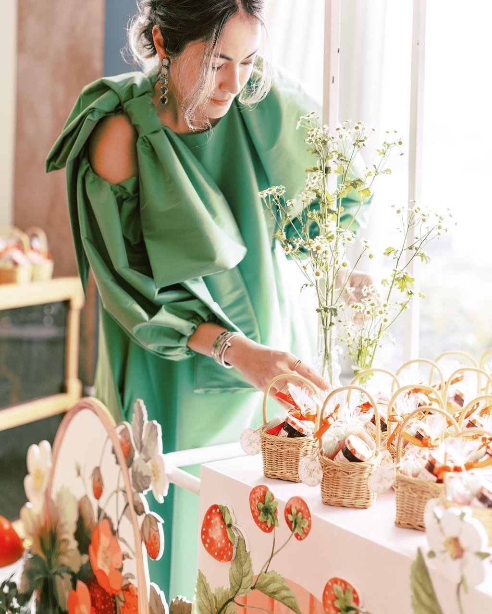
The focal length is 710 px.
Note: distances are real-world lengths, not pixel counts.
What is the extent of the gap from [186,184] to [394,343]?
1.66 ft

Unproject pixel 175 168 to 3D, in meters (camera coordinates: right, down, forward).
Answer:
(-0.13, -0.26, 1.34)

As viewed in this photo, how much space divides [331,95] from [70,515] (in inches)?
32.2

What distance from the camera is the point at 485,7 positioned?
2131 millimetres

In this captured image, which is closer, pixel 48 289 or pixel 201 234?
pixel 201 234

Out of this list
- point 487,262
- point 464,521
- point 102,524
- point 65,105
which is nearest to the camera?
point 464,521

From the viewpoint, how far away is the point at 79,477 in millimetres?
1104

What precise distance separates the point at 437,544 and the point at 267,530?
0.28 meters

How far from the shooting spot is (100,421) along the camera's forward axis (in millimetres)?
1044

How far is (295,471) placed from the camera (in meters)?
0.95

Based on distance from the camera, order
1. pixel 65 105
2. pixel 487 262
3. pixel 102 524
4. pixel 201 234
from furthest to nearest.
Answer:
pixel 65 105, pixel 487 262, pixel 201 234, pixel 102 524

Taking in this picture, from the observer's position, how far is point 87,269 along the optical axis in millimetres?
1574

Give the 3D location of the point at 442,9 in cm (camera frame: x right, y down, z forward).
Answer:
(58, -87, 209)

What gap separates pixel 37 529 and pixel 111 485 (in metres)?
0.23

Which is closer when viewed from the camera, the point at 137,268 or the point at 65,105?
the point at 137,268

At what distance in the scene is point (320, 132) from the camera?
1054 mm

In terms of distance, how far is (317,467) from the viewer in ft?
2.88

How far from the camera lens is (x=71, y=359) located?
315 cm

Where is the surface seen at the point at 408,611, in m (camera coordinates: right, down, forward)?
(0.17, 0.31, 0.72)

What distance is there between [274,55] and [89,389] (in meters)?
1.93

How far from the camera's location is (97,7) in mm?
3025

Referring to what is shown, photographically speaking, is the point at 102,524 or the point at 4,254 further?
the point at 4,254

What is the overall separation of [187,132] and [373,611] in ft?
3.15
